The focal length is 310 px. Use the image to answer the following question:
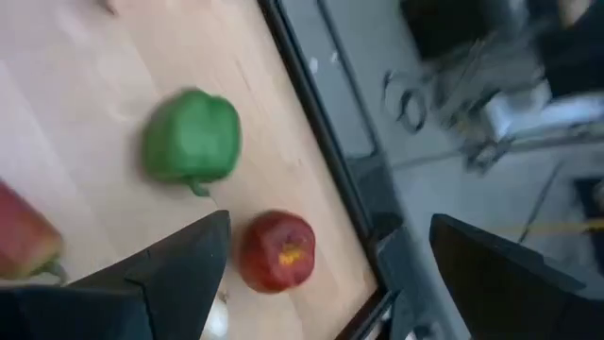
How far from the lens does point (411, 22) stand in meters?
2.153

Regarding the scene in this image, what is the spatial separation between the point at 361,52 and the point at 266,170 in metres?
1.687

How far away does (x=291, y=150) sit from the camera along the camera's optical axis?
14.82 inches

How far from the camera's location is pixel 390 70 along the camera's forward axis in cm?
198.5

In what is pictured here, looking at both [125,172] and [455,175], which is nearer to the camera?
[125,172]

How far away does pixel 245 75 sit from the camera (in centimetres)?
34.9

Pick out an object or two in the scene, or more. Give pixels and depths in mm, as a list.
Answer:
- green pepper (192, 137): 235 mm
- red apple (276, 250): 261 mm

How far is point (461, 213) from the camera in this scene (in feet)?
7.727

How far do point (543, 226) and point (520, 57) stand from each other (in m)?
2.054

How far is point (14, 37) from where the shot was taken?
230 mm

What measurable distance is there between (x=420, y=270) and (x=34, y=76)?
51.0cm

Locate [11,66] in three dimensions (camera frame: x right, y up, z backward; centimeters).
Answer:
(-22.0, 7.9, -22.7)

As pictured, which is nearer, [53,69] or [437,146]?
[53,69]

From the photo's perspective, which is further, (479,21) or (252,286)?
(479,21)

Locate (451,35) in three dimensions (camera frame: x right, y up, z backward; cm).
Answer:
(98.2, 91.1, -202.8)

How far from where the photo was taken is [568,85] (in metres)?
2.334

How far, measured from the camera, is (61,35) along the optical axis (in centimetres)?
24.7

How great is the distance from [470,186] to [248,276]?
2641 millimetres
